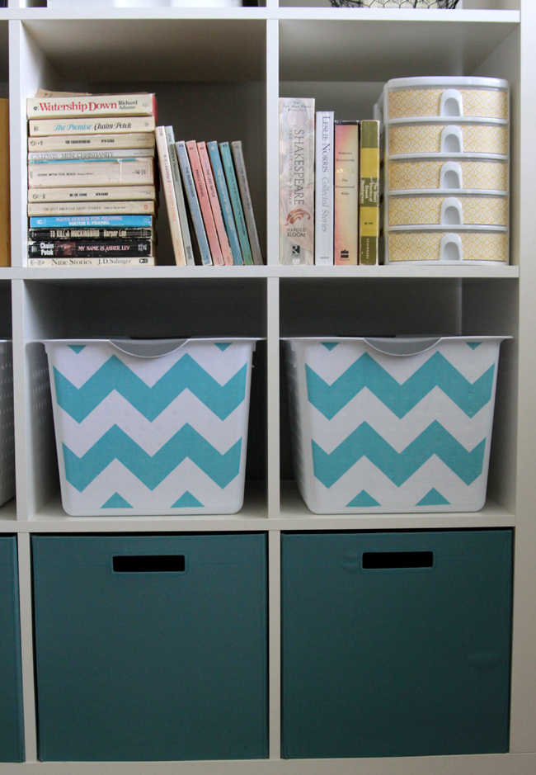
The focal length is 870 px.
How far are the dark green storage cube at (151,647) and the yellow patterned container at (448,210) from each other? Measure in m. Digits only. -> 0.75
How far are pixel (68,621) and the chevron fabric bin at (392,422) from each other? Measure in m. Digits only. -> 0.54
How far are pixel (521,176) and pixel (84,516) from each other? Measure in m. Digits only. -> 0.79
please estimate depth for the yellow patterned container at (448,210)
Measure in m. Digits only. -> 1.25
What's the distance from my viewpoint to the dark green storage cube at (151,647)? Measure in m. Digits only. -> 1.24
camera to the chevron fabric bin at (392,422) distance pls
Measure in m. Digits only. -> 1.24
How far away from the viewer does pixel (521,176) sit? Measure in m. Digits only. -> 1.24
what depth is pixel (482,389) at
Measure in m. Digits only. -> 1.25
